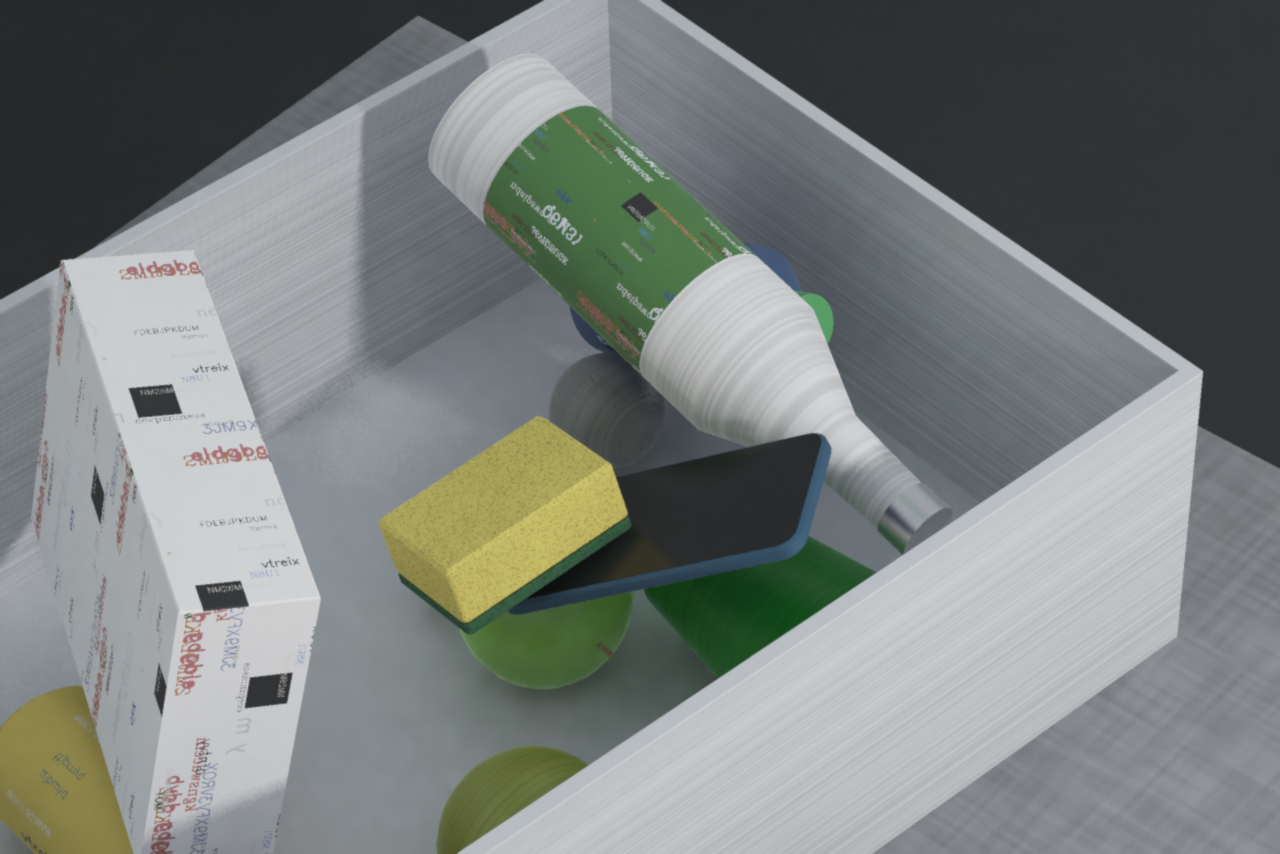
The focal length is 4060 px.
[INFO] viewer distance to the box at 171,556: 1.63 m.
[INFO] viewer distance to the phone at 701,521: 1.77 m.
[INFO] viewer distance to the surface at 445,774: 1.85 m.
